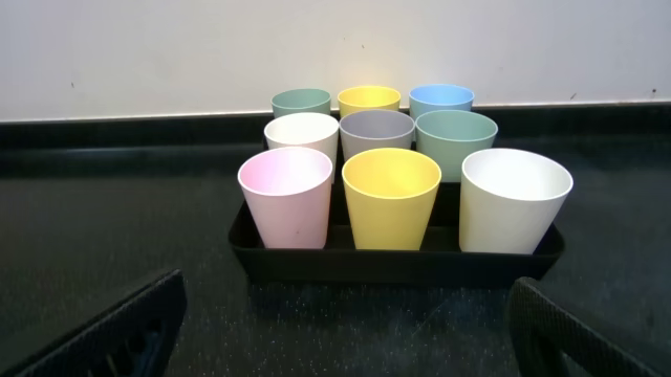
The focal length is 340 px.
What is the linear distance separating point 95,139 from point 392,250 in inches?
19.22

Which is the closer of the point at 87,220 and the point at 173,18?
the point at 87,220

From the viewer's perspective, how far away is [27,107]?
49.8cm

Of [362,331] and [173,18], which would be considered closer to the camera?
[362,331]

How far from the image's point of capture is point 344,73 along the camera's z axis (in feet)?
1.466

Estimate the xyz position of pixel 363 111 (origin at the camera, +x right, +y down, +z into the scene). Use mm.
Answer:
(37, -81, 355)

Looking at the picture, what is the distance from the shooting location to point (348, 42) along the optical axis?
427 millimetres

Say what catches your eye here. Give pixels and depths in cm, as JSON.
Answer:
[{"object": "tray", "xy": [398, 266], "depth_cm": 25.9}]

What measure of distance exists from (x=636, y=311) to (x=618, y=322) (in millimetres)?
20

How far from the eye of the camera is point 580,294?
258 millimetres

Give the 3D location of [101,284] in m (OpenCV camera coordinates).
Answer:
(-0.200, 0.084, 0.298)

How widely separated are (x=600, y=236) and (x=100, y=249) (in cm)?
47.9

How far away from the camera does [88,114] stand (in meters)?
0.500

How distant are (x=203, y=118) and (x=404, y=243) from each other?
35.3 cm

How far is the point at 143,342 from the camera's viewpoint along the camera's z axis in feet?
0.265

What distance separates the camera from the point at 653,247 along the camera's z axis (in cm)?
29.5

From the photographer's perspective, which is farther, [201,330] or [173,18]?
[173,18]

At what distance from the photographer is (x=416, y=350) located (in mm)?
230
